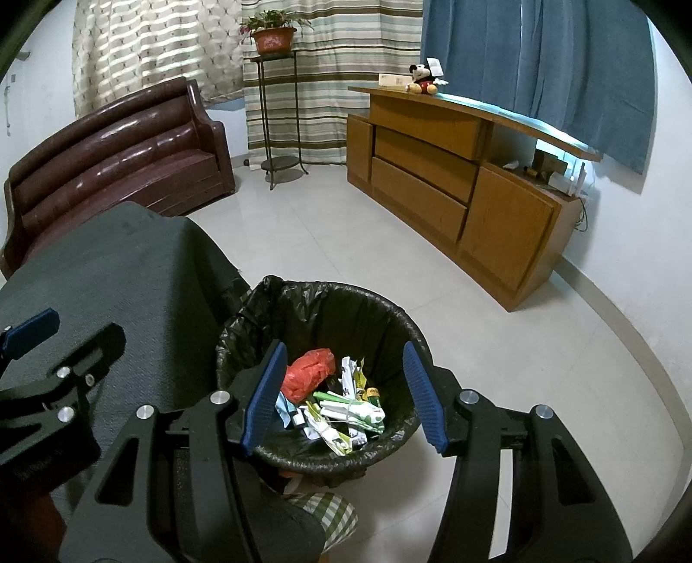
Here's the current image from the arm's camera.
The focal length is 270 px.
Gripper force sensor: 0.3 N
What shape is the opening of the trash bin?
Round
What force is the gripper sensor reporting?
The gripper force sensor reports 0.3 N.
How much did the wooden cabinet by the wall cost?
I can't tell the cabinet's price from a photo.
hey which is further back, the Mickey Mouse toy at (424, 80) or the black bag at (389, 321)
Answer in a sentence.
Comparing the Mickey Mouse toy at (424, 80) with the black bag at (389, 321), the object at greater depth is the Mickey Mouse toy.
What depth does the camera see the wooden cabinet at (454, 182) at? A rough figure will do. Answer in a sentence.
The range from the camera to the wooden cabinet at (454, 182) is 0.88 m.
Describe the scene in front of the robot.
The robot is in a room with a pale tiled floor, a dark red sofa, a wooden cabinet and a potted plant by the curtains. Close to the gripper is a black-lined bin with wrappers and other litter inside, next to a surface draped in dark cloth.
